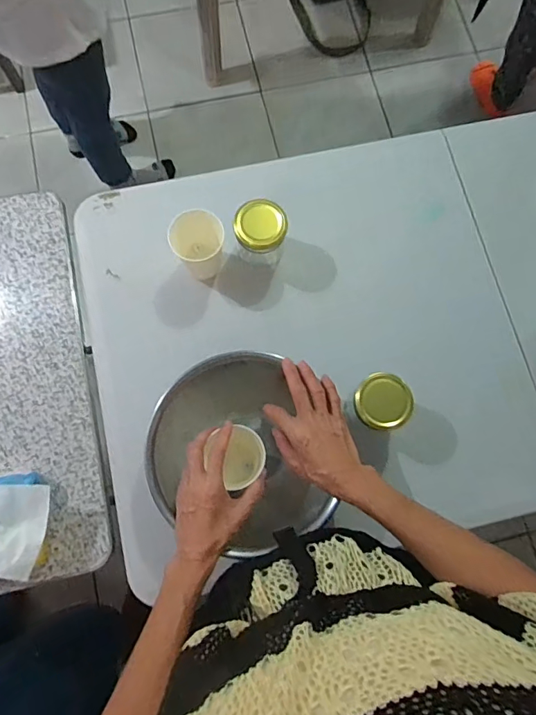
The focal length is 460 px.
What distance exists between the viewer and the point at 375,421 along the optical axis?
1.839 ft

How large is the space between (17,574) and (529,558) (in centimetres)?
127.1

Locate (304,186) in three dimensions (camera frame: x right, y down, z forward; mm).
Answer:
(59, -275, 749)

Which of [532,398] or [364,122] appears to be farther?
[364,122]

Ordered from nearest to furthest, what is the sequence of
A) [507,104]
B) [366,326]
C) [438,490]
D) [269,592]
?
1. [269,592]
2. [438,490]
3. [366,326]
4. [507,104]

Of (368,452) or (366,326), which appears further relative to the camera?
(366,326)

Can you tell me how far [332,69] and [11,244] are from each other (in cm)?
132.3

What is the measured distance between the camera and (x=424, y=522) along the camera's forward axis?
45.4cm

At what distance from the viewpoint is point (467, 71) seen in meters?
1.508

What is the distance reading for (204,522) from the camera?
0.496 metres

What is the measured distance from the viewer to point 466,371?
678mm

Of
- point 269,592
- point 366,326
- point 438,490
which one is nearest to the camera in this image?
point 269,592

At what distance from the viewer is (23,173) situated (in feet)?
5.060

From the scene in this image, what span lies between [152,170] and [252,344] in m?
0.989

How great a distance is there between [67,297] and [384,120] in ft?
4.086

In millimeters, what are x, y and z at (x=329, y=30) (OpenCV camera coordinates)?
(207, -1106, 1570)

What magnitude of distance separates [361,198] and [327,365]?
29.0 cm

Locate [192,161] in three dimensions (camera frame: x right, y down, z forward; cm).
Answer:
(-24.8, -64.0, 152.0)

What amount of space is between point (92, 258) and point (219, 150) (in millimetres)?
999

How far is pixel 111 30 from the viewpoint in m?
1.569

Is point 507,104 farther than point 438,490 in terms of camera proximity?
Yes

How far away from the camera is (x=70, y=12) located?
86.9cm

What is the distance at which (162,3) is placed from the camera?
5.397 ft
